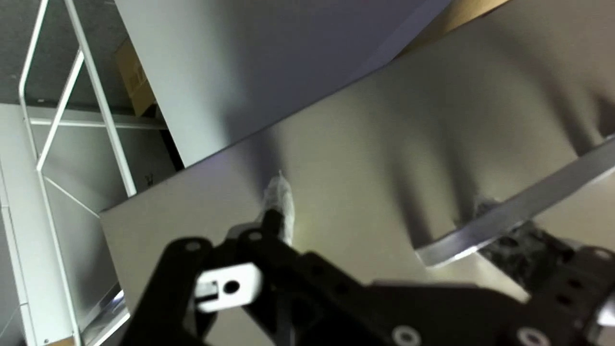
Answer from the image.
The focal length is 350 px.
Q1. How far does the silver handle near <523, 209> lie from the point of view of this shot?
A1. Approx. 5.6 in

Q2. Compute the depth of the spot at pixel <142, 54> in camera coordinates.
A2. Approx. 33.3 in

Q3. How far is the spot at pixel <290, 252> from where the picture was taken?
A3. Approx. 4.1 in

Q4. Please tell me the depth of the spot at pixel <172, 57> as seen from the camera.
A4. Approx. 30.2 in

